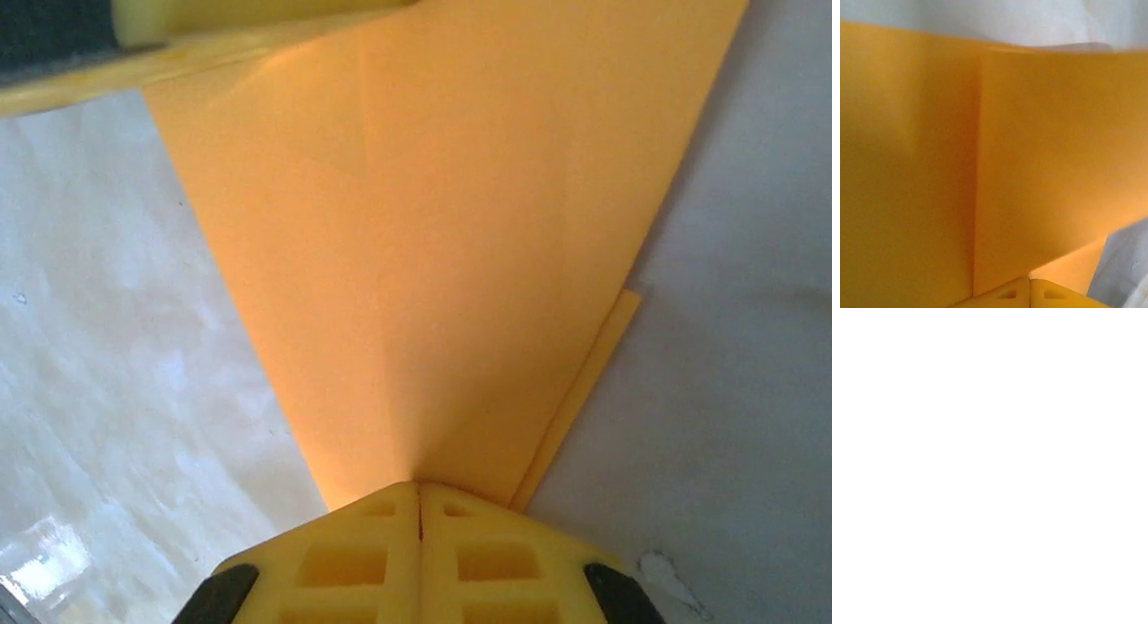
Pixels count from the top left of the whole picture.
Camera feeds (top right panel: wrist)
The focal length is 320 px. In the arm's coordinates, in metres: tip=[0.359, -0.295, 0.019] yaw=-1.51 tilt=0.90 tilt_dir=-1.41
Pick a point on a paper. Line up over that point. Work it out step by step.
Paper: at (872, 144)
Going straight down, the gripper lands at: (1018, 288)
Gap right in the picture: about -0.036 m
Gap up in the picture: about 0.052 m
Picture right, in the arm's axes = (cos(yaw), sin(yaw)) = (cos(-1.51), sin(-1.51)) = (0.061, -0.998)
Picture up, in the arm's axes = (-sin(yaw), cos(yaw)) = (0.998, 0.061)
Move = gap right * picture right + gap up * picture up = -0.036 * (0.061, -0.998) + 0.052 * (0.998, 0.061) = (0.050, 0.039) m
Goal = tip + move = (0.359, -0.295) + (0.050, 0.039) = (0.409, -0.256) m
Distance to move = sqrt(0.050^2 + 0.039^2) = 0.063 m
Lined up before moving (within 0.02 m)? 0.063 >= 0.02, so no
